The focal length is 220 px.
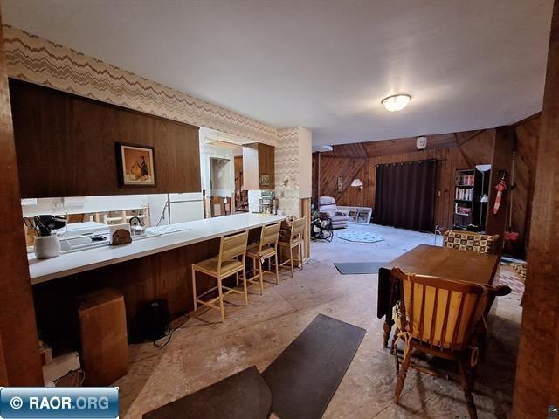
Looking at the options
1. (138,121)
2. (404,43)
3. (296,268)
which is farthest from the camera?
(296,268)

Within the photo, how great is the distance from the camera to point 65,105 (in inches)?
69.0

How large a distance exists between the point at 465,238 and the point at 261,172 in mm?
3004

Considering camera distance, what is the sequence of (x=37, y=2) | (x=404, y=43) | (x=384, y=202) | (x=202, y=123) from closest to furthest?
(x=37, y=2) < (x=404, y=43) < (x=202, y=123) < (x=384, y=202)

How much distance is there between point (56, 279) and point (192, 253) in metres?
1.16

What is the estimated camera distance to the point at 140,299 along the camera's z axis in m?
2.18

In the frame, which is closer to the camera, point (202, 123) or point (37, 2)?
point (37, 2)

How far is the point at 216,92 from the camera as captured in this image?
8.20ft

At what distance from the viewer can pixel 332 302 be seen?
109 inches

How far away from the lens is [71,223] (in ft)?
12.1

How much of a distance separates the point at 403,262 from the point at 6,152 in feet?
8.16

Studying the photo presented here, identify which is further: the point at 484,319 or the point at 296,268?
the point at 296,268

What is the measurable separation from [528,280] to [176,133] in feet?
9.55

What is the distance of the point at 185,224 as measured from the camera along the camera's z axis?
305cm

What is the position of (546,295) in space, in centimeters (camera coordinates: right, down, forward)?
(87, 28, 73)

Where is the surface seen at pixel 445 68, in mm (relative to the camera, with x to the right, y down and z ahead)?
(1456, -1241, 1978)

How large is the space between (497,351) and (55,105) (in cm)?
410

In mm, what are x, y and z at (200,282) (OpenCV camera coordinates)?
(-974, 899, 2771)

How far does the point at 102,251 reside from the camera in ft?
6.08

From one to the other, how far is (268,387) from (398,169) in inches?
289

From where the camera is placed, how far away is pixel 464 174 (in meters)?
5.75

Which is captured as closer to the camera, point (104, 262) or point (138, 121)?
point (104, 262)

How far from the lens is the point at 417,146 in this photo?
650cm
